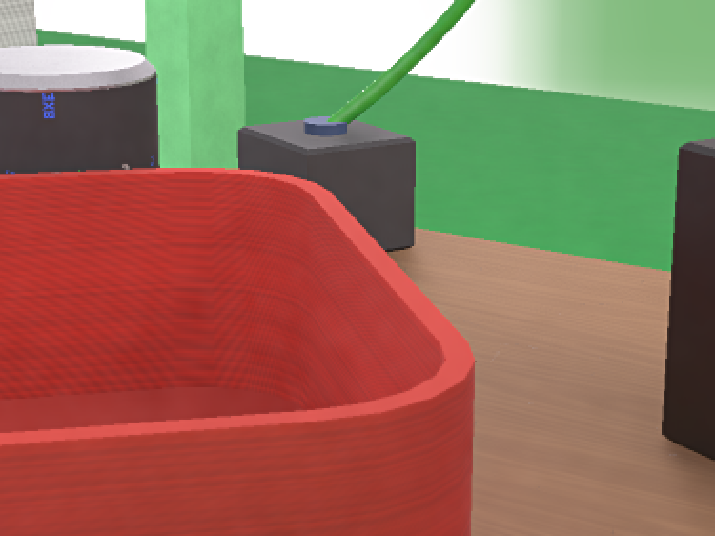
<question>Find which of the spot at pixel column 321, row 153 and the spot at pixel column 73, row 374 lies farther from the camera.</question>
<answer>the spot at pixel column 321, row 153</answer>
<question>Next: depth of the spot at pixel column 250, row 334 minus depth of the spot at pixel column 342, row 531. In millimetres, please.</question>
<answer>approximately 233 millimeters</answer>
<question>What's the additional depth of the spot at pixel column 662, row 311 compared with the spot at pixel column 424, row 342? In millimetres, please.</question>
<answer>approximately 284 millimeters</answer>
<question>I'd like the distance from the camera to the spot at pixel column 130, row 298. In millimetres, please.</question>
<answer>approximately 625 millimeters</answer>
